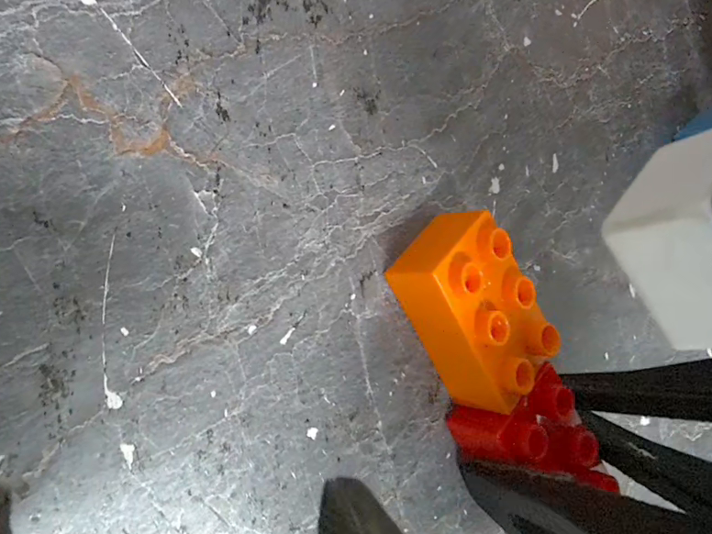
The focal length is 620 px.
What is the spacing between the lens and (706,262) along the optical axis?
122 millimetres

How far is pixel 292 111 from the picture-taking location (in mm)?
184

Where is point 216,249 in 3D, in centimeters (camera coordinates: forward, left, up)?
(16.5, 3.8, 0.4)

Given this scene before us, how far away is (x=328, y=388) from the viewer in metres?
0.189

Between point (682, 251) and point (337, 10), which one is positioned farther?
point (337, 10)

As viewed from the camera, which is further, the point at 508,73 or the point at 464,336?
the point at 508,73

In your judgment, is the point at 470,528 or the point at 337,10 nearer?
the point at 337,10

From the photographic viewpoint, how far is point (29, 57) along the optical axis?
0.130 meters

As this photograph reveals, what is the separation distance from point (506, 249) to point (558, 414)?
1.90 inches

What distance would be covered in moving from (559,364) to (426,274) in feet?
0.293

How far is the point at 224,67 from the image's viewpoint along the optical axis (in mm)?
169

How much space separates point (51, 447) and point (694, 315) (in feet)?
0.420

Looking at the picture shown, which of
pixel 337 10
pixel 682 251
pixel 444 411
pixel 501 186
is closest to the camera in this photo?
pixel 682 251

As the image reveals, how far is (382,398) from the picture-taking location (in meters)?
0.203

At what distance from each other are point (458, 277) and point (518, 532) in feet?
0.234

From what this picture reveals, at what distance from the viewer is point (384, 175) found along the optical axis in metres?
0.209

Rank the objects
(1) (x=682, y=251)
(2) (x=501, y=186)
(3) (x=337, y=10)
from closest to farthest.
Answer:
(1) (x=682, y=251) → (3) (x=337, y=10) → (2) (x=501, y=186)

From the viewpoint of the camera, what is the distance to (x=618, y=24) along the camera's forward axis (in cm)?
31.2

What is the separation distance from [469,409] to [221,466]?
8.7cm

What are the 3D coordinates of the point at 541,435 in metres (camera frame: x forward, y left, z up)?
(0.213, -0.050, -0.044)

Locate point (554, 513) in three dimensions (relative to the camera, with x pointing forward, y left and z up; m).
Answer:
(0.192, -0.047, -0.058)

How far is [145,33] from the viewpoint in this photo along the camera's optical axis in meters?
0.152
